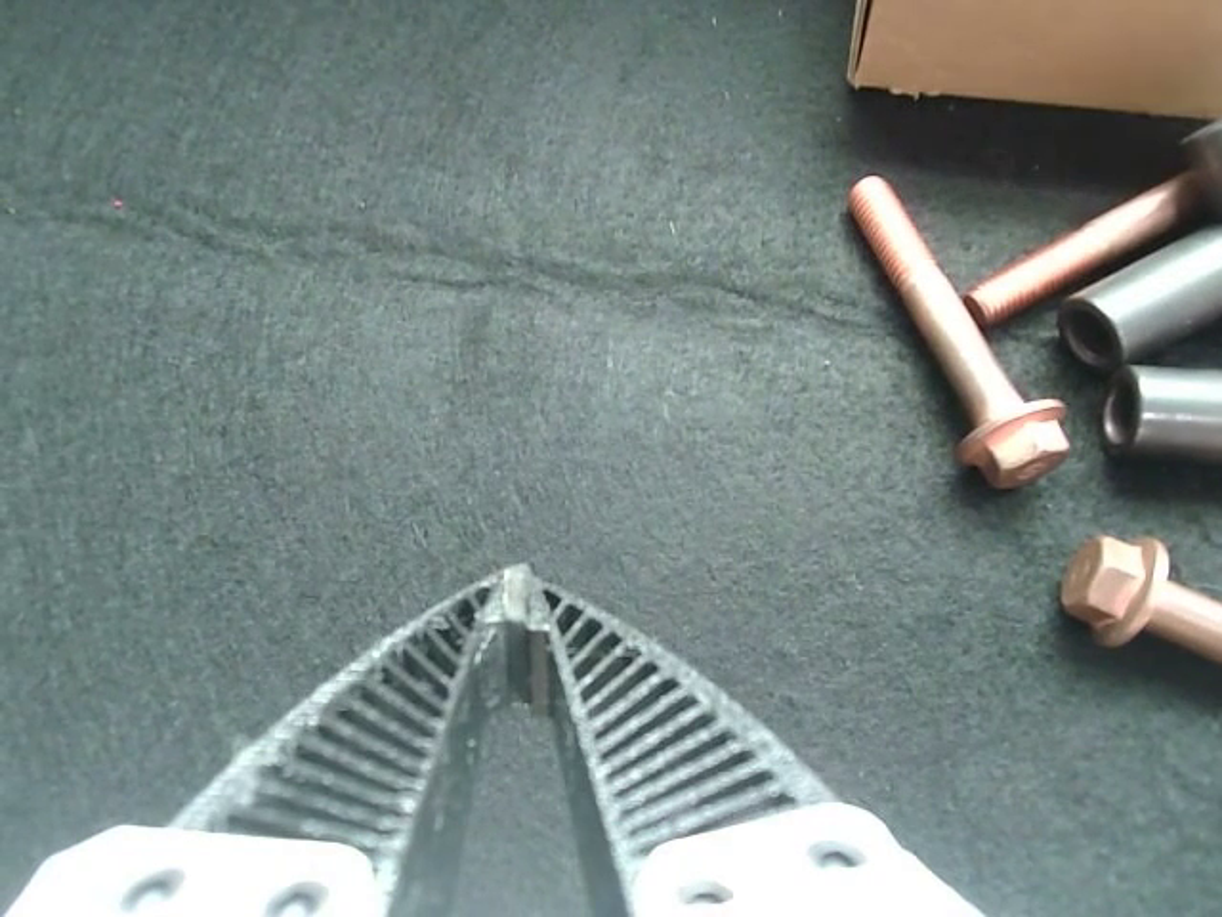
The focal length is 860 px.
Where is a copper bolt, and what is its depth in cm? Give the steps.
Pixel: (1117, 591)
Opposite edges: (1140, 631), (1153, 539)
Size in pixels = √((1153 − 1140)² + (631 − 539)²) = 93 px
Real size ≈ 1.5 cm
Depth = focal length × real size ÷ size in pixels = 860 × 1.5 ÷ 93 = 13.9 cm
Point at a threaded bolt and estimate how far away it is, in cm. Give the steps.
Pixel: (1169, 205)
Opposite edges: (970, 312), (1198, 189)
Size in pixels = √((1198 − 970)² + (312 − 189)²) = 259 px
Real size ≈ 5.0 cm
Depth = focal length × real size ÷ size in pixels = 860 × 5.0 ÷ 259 = 16.6 cm
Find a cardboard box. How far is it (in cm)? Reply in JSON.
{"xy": [1127, 56], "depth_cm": 18.3}
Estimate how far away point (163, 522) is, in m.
0.17
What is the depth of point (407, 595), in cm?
16.2
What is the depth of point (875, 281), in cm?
17.9
